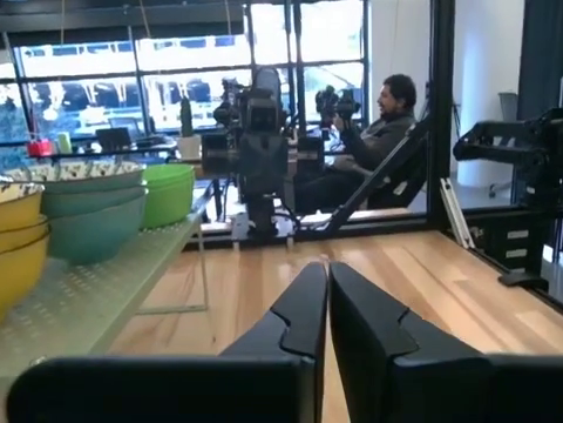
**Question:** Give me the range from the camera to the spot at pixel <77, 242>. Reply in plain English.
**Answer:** The spot at pixel <77, 242> sits about 31.9 centimetres away.

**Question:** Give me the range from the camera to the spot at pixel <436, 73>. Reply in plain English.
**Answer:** The spot at pixel <436, 73> sits about 69.9 centimetres away.

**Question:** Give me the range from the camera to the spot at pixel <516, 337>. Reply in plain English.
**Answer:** The spot at pixel <516, 337> sits about 41.1 centimetres away.

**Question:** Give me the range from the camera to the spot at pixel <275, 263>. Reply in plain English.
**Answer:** The spot at pixel <275, 263> sits about 67.6 centimetres away.

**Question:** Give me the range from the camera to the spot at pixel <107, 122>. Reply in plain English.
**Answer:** The spot at pixel <107, 122> sits about 368.3 centimetres away.

